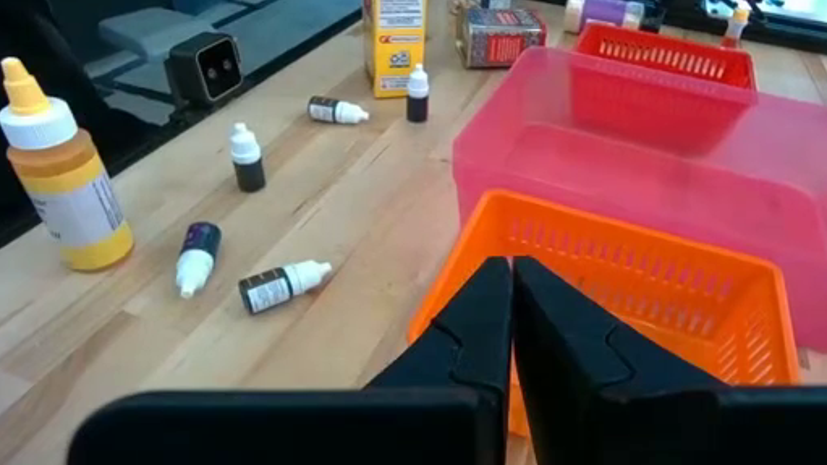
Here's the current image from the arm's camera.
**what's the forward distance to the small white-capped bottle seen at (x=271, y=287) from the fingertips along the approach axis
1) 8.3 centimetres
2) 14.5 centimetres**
2

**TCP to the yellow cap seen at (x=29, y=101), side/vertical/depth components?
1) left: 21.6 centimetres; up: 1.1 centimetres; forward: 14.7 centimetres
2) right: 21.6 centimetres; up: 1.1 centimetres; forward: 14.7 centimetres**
1

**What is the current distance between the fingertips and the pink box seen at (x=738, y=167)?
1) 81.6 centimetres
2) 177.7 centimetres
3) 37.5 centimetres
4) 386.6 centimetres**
3

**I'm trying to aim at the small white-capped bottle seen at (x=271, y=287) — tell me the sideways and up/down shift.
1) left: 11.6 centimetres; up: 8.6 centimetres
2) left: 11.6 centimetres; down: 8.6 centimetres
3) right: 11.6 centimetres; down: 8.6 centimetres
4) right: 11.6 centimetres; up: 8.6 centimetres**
2

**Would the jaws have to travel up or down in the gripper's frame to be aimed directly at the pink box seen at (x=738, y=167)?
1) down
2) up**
1

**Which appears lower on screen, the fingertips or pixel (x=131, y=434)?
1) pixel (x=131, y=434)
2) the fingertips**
1

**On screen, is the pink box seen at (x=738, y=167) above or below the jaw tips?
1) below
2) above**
2

